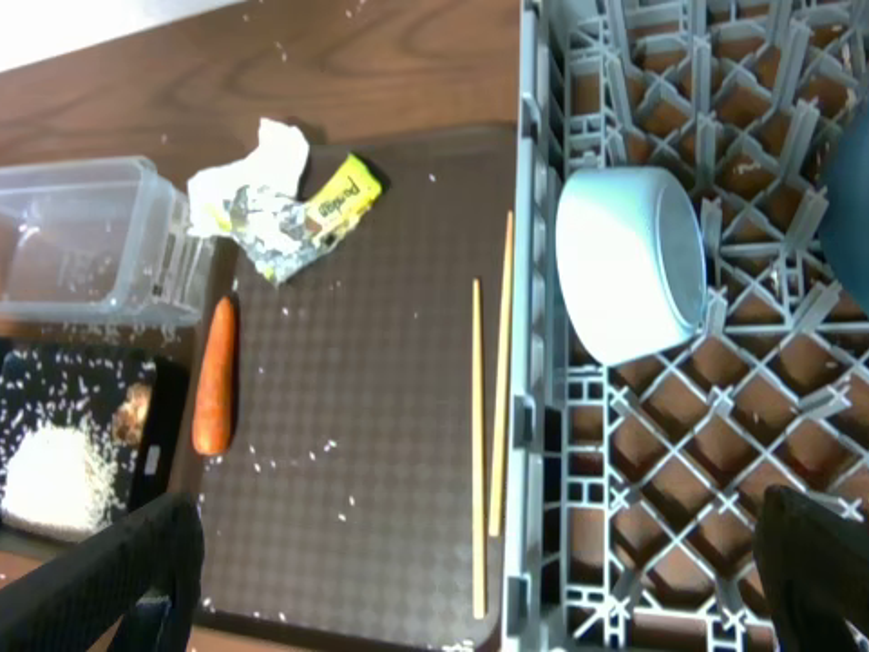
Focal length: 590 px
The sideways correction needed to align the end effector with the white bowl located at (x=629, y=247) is 3 inches to the right.
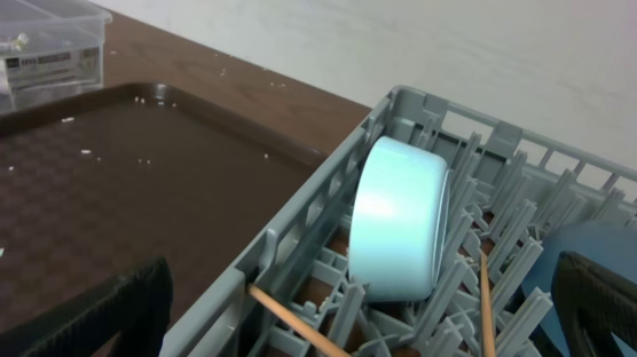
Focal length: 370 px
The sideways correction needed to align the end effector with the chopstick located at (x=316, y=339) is 1 inch to the left.
